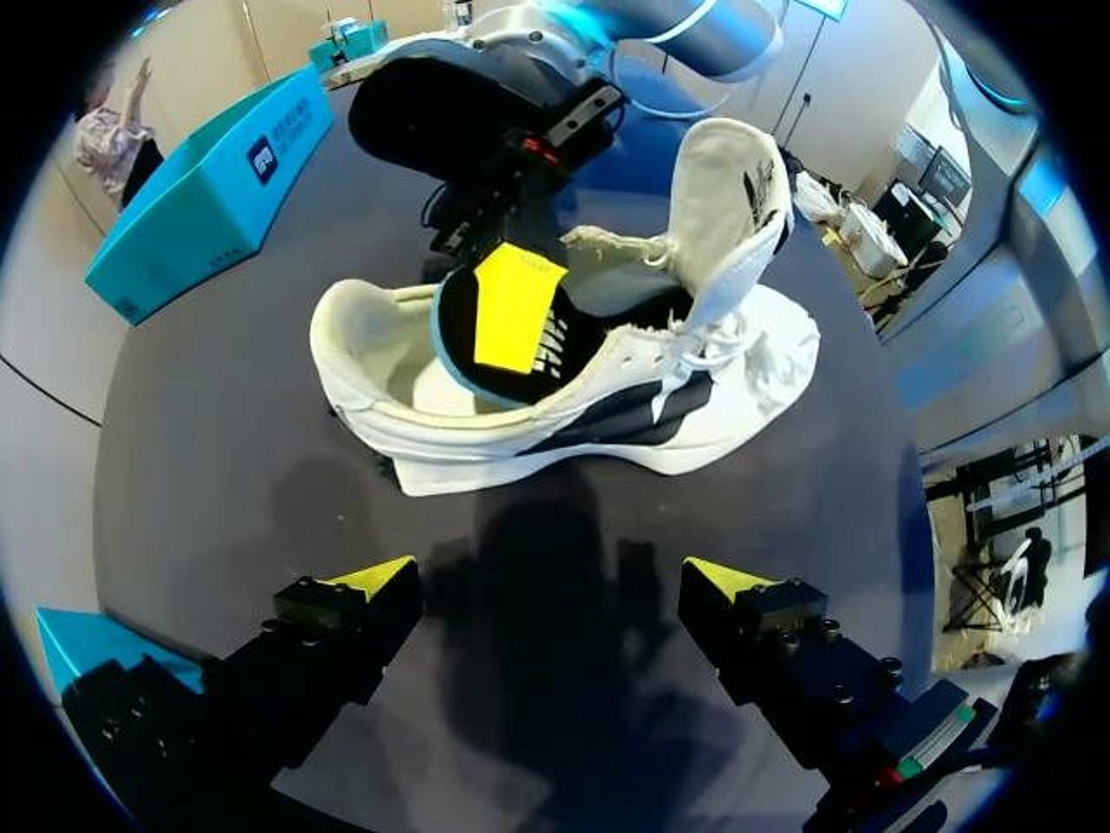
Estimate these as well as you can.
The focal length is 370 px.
To fit around the yellow label, the fingers should spread 2.4 cm.
The yellow label is at a depth of 11.3 cm.
